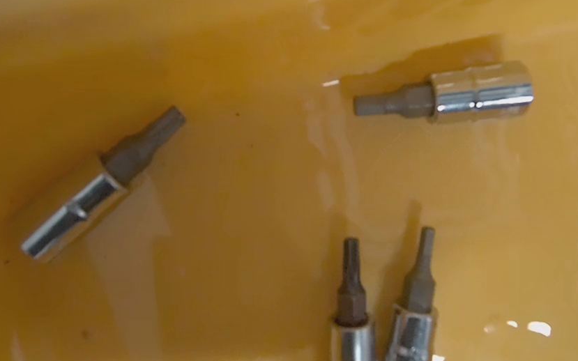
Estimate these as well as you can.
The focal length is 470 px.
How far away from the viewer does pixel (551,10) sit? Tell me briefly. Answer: 4.3 inches, roughly.
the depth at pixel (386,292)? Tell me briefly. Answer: About 4.7 inches from the camera.
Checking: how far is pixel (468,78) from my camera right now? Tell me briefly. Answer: Roughly 4.0 inches.
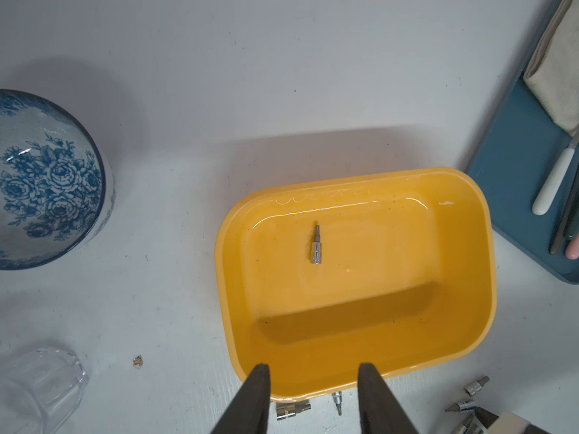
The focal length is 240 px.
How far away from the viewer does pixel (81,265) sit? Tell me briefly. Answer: 9.0 inches, roughly.
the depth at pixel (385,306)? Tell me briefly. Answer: About 10.8 inches from the camera.
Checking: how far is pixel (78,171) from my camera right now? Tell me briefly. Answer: Roughly 8.5 inches.
